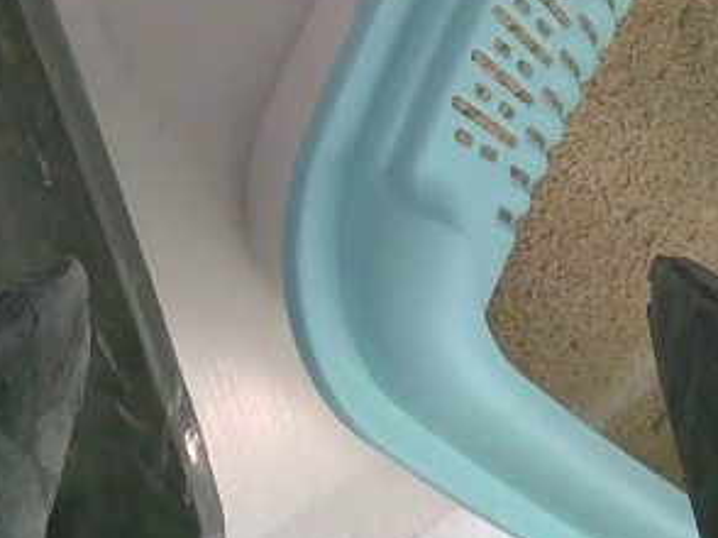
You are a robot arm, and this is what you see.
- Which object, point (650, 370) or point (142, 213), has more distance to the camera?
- point (650, 370)
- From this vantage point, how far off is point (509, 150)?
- 27.8 cm
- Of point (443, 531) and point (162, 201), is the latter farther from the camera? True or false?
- false
